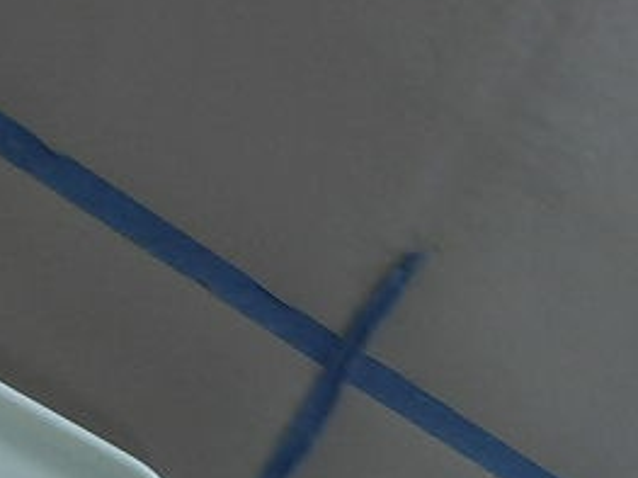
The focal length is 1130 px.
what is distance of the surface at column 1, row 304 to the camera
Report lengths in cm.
28.7 cm
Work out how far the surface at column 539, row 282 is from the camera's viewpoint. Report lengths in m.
0.350 m
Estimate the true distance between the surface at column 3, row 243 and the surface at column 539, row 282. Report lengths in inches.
6.3 in
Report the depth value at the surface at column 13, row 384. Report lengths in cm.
28.6 cm
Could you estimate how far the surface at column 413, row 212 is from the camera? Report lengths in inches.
13.2 in
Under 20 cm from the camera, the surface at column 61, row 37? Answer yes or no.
no
